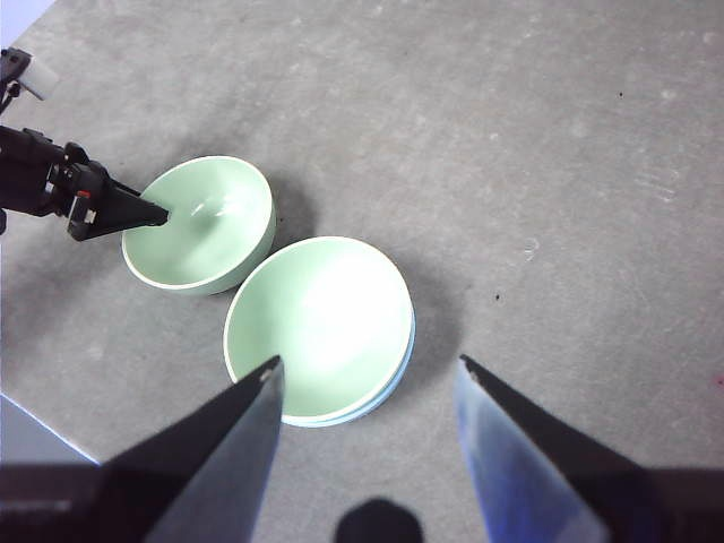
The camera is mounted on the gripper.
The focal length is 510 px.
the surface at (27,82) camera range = 38.5cm
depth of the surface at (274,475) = 38.0cm
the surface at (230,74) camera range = 60.4cm
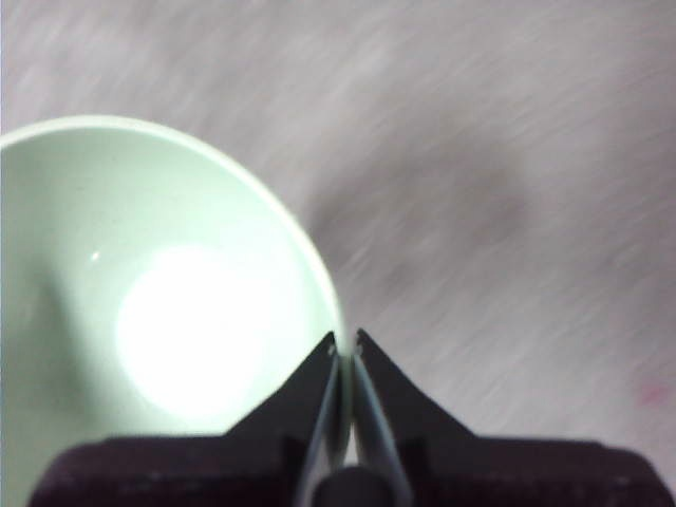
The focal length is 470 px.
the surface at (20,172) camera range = 14.1cm
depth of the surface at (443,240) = 26.7cm
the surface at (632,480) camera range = 5.4cm
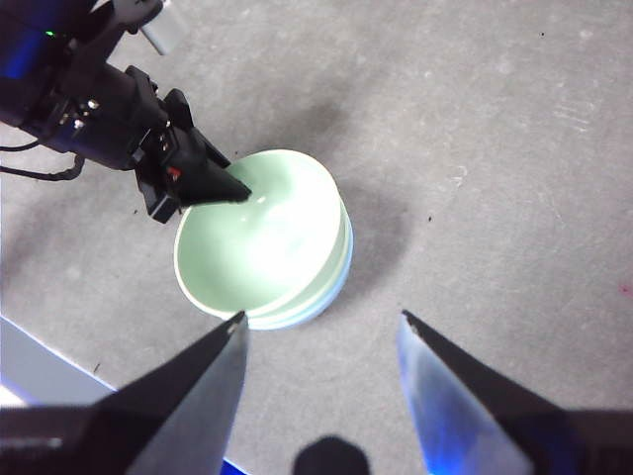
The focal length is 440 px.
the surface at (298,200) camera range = 36.9cm
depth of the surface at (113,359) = 40.8cm
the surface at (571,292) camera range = 35.4cm
